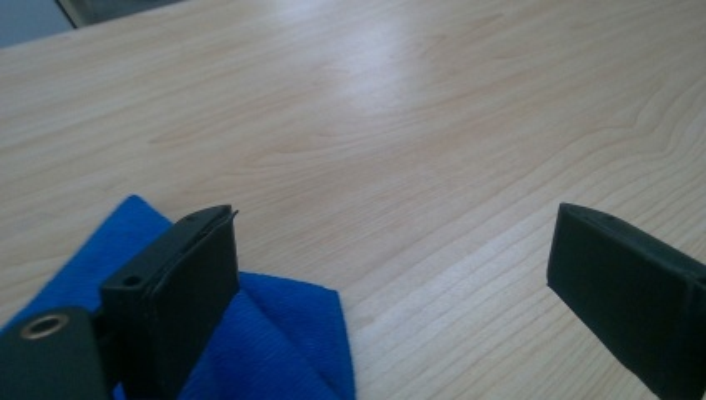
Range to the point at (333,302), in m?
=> 0.166
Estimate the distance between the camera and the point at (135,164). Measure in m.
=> 0.234
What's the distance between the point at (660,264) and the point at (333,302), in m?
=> 0.125
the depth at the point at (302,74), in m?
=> 0.288
